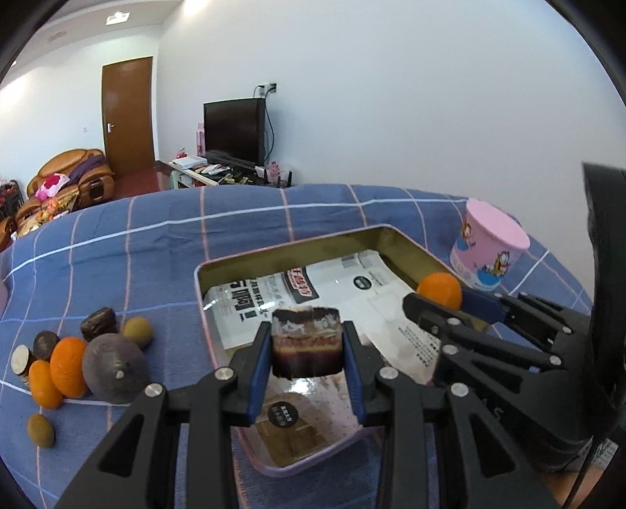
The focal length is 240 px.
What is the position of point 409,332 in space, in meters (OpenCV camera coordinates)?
(0.089, 0.056, 0.189)

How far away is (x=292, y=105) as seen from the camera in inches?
46.31

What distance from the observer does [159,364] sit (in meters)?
0.144

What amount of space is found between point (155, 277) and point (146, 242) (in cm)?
3.9

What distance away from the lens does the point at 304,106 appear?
1129mm

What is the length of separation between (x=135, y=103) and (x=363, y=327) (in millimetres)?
4416

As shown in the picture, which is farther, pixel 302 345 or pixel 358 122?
pixel 358 122

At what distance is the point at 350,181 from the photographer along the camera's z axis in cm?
116.1

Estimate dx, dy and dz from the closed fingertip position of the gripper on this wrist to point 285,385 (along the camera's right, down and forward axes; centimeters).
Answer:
(-1.3, 4.5, 1.7)

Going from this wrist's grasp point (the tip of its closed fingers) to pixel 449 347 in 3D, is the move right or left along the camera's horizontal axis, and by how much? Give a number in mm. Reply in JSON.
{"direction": "right", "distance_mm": 60}

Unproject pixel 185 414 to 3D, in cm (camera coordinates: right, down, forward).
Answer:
(-4.1, 5.0, 6.3)

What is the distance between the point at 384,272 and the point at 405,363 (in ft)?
0.364

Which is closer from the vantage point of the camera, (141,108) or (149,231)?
(149,231)

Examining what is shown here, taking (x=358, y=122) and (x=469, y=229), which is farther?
(x=358, y=122)

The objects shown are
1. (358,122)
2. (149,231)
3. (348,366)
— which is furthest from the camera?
(358,122)

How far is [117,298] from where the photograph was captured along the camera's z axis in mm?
181

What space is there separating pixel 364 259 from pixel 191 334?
18.9 cm

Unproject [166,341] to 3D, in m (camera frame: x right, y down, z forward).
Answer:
(-0.111, 0.059, 0.162)

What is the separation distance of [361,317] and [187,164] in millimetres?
2005

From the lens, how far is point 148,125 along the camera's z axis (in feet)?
9.135

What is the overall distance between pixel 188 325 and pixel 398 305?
0.620 feet

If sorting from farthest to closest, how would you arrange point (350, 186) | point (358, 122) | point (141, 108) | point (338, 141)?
point (141, 108) > point (338, 141) > point (358, 122) > point (350, 186)

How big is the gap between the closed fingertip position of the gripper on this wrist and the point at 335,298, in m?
0.092

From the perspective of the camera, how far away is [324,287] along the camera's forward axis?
224 millimetres

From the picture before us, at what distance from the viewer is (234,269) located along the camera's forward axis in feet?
0.627

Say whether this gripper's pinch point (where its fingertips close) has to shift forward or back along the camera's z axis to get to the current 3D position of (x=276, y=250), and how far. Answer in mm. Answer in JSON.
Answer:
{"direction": "forward", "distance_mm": 70}

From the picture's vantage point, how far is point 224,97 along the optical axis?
1531 millimetres
